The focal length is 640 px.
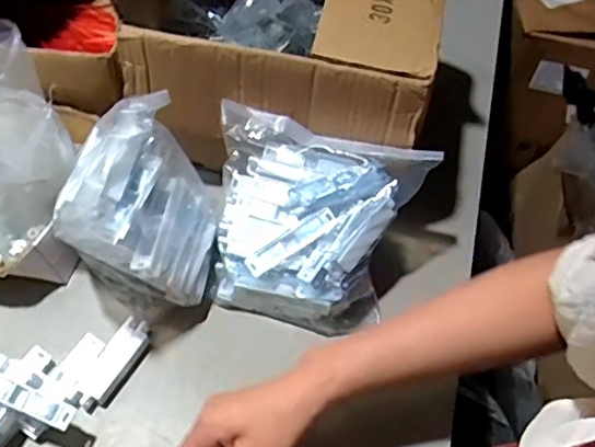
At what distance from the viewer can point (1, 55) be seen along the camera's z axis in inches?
24.81

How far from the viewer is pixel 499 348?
1.597 feet

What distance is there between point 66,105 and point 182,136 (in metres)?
0.134

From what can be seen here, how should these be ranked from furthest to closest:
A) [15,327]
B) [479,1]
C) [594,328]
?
[479,1] → [15,327] → [594,328]

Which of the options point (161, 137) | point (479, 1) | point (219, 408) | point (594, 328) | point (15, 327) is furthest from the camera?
point (479, 1)

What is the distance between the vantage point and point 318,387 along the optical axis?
0.487 m

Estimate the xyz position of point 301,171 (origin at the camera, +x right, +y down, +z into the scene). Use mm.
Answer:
(4, -51, 621)

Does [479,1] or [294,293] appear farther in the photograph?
[479,1]

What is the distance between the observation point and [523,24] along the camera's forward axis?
3.426ft

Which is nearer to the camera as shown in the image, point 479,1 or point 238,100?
point 238,100

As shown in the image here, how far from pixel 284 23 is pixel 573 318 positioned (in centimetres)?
41.8

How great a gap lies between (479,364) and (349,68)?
0.272 metres

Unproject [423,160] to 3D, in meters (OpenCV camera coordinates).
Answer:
(0.118, -0.059, 0.597)

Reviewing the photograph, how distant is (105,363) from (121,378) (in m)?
0.021

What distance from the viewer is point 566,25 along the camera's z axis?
1073mm

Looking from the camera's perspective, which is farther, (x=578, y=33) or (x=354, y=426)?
(x=578, y=33)

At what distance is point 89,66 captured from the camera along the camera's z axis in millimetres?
649

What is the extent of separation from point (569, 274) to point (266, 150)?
29.7 cm

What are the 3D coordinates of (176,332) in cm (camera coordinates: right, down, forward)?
(-11.7, 10.6, 61.5)

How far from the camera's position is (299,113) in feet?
1.999

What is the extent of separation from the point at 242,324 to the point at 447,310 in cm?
21.9

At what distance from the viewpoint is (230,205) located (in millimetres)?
631

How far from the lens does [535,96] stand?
43.83 inches
